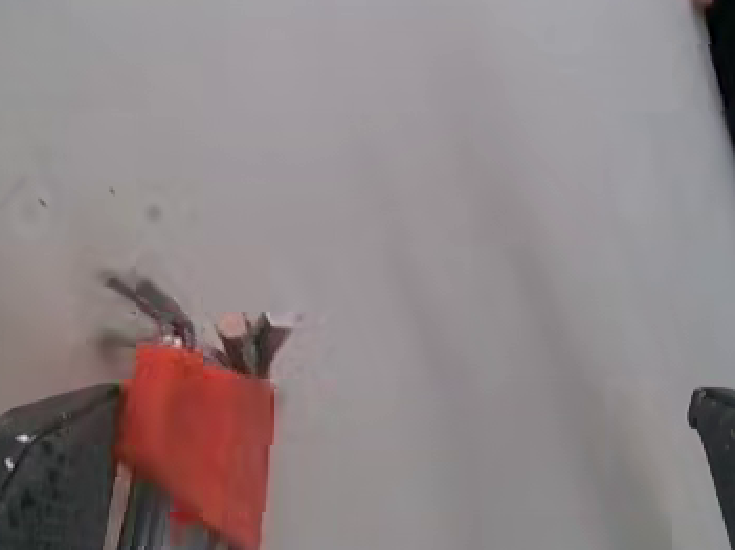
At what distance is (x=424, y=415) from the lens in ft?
0.630

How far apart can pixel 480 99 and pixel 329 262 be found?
0.104 m

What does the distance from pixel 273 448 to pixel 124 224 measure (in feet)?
0.154

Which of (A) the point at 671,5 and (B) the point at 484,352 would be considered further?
(A) the point at 671,5

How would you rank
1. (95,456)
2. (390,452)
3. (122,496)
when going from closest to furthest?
(95,456) < (122,496) < (390,452)

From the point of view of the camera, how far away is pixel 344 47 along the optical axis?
0.197 metres

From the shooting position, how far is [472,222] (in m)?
0.233

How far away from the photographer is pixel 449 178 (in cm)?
22.7

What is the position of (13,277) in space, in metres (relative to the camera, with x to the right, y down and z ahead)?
(-0.048, 0.000, 0.112)

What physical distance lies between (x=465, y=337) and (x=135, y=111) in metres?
0.111

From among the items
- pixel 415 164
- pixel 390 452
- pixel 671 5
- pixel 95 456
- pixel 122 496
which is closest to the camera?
pixel 95 456

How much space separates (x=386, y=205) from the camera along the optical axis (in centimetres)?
19.7

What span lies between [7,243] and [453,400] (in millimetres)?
122

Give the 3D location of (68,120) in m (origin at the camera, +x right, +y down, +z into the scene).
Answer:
(-0.045, -0.023, 0.125)

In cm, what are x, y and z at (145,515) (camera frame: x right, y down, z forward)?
(-3.0, 3.3, 10.9)

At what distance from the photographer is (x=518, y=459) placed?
0.227m

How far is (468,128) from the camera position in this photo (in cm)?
24.4

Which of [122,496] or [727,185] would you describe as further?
[727,185]

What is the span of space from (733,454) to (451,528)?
0.358 feet

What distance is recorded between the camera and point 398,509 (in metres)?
0.175

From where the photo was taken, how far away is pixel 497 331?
0.233m

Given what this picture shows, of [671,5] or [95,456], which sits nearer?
[95,456]

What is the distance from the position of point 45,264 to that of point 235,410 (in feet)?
0.112
